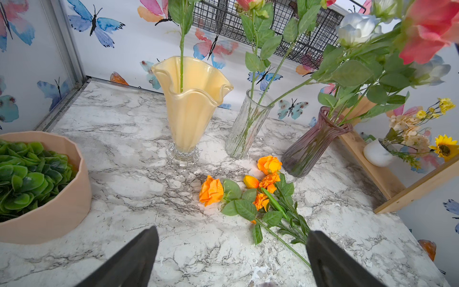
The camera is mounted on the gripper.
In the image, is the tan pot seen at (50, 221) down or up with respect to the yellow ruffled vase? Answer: Down
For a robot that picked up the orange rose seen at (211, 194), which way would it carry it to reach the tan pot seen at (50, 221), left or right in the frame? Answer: Left
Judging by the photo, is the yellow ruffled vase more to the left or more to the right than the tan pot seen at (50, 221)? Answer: Right
